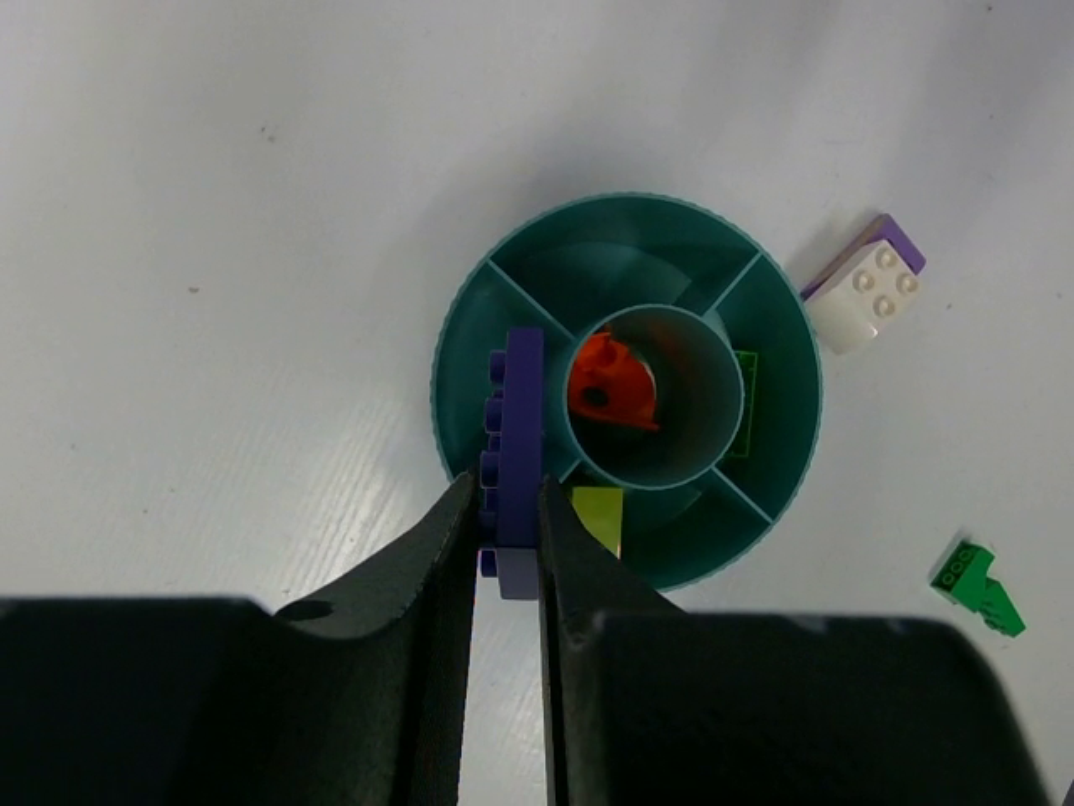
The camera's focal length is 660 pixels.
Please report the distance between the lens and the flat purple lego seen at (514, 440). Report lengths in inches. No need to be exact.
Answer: That's 6 inches.
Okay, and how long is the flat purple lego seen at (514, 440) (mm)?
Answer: 69 millimeters end to end.
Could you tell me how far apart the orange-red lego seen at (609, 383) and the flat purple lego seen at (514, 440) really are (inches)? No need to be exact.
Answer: ~6 inches
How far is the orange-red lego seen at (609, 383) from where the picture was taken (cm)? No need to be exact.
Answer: I'd estimate 29 centimeters.
